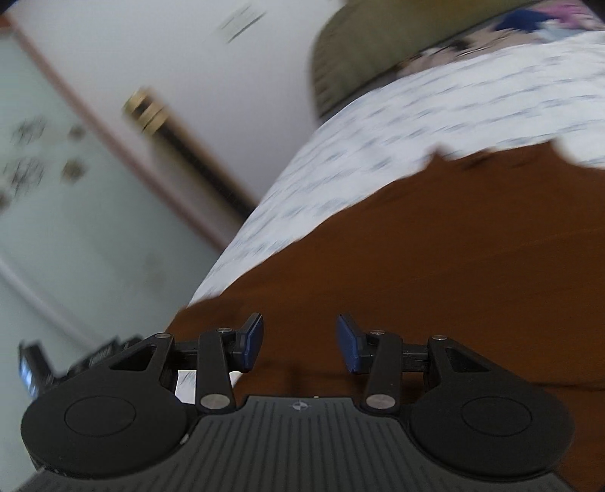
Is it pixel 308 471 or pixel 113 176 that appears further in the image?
pixel 113 176

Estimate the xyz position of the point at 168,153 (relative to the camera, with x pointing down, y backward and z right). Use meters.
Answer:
(-0.347, -0.845, -0.443)

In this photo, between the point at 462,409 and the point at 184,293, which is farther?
the point at 184,293

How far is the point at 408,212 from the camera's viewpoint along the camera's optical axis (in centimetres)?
29.0

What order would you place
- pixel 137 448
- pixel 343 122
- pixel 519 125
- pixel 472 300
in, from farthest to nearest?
pixel 343 122 > pixel 519 125 > pixel 472 300 > pixel 137 448

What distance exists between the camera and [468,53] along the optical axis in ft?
2.15

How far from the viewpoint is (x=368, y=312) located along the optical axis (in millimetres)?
244

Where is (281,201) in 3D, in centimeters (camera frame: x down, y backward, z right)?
(-10.7, -55.6, -3.6)

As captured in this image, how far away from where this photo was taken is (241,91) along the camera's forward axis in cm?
96.4

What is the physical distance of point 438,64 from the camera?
0.73m

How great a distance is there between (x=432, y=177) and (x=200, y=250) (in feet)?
3.77

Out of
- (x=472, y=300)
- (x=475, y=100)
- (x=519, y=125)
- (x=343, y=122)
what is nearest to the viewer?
(x=472, y=300)

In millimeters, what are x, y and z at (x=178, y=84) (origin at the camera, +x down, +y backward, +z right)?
(-683, -909, -483)

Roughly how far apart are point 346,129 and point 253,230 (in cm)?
28.6

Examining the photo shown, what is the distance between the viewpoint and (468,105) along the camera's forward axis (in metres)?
0.35

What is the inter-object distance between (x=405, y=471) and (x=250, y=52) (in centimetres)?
119.6

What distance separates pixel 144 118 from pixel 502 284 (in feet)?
3.34

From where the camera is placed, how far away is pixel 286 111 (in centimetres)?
102.9

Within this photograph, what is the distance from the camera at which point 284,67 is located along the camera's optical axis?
0.93m

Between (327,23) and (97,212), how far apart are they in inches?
43.30

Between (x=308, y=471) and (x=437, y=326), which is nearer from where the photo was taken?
(x=308, y=471)

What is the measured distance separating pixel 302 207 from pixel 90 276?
66.8cm

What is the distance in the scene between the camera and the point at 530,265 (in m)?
0.17
